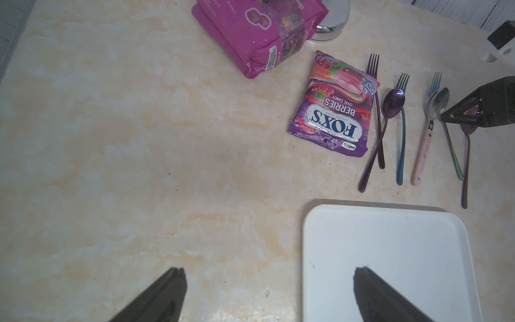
* **the purple snack packet at (331, 120) - width:** 112 mm
* **point-to-point distance the pink handle at (426, 139)–the purple snack packet at (331, 120):** 210 mm
* **distance camera to the spoon at (394, 99):** 326 mm
* **nearest pick (the pink handle at (426, 139), the purple snack packet at (331, 120)):** The purple snack packet
